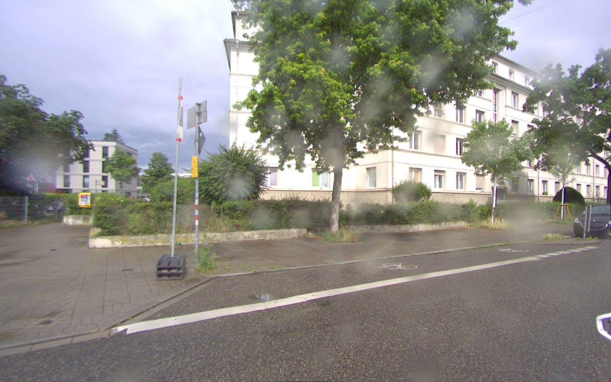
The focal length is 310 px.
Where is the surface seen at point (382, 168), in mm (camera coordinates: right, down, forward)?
(5813, -1877, 24310)

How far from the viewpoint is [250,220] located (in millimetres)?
10694

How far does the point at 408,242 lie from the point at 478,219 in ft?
30.6

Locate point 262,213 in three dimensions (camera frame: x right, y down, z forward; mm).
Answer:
(-1595, 678, 11045)

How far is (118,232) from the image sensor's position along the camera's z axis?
28.3 feet

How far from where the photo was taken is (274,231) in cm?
1101

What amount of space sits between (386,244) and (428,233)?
15.0 feet

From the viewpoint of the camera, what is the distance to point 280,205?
36.9 feet

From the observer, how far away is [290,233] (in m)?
11.4

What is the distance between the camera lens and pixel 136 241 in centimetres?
876

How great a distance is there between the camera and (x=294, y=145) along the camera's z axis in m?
10.9

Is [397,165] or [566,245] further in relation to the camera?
[397,165]

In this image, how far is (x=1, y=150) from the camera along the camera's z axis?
16.0 meters

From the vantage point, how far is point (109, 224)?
28.0 ft

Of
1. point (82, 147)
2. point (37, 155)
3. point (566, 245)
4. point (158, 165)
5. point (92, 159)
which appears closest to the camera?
point (566, 245)

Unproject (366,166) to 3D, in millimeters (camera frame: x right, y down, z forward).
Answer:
(4924, -2189, 26130)

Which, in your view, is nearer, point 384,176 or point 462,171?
point 384,176

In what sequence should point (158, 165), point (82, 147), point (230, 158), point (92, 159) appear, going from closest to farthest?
point (230, 158)
point (82, 147)
point (158, 165)
point (92, 159)

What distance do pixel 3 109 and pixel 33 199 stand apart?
572 cm

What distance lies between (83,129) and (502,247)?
74.1 feet

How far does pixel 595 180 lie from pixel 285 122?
5759 cm

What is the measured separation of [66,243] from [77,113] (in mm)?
12901
